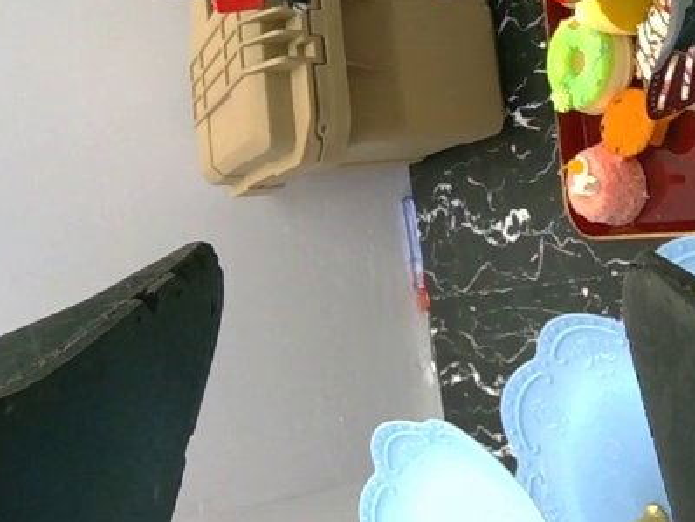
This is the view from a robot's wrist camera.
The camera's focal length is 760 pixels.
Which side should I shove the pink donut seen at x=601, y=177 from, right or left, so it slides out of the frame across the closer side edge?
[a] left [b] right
a
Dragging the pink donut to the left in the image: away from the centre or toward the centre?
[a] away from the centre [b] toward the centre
b
